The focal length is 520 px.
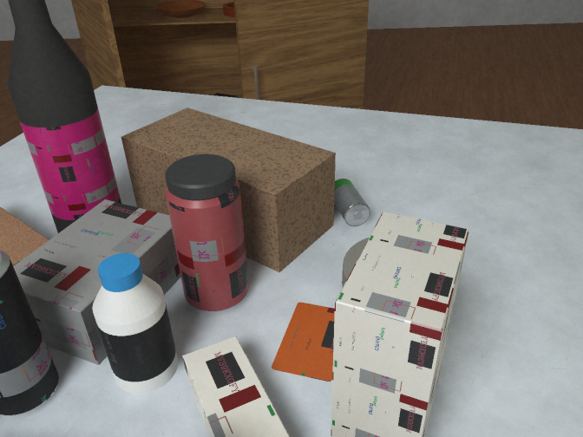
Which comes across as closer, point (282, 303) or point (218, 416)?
point (218, 416)

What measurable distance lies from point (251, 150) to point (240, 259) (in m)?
0.144

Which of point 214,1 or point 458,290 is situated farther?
point 214,1

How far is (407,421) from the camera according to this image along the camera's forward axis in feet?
1.059

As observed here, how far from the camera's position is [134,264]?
393 millimetres

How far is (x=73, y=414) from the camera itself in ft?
1.376

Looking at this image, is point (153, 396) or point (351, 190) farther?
point (351, 190)

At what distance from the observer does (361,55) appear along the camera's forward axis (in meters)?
1.553

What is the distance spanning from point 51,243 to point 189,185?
0.169 meters

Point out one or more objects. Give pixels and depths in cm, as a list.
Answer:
- battery [350,203]: 60.9 cm
- card [308,343]: 47.2 cm
- bottle [134,325]: 39.3 cm
- box [394,328]: 28.5 cm

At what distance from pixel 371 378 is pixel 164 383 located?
0.667 ft

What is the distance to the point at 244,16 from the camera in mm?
1336

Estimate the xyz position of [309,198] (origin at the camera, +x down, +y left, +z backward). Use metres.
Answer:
(-0.021, -0.019, -0.557)

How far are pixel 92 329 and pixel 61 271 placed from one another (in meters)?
0.064

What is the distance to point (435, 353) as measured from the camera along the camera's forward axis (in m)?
0.282

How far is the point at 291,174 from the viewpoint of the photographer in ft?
1.745

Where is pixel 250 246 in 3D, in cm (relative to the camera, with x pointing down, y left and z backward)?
(3.1, 4.4, -56.5)

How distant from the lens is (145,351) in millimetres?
410
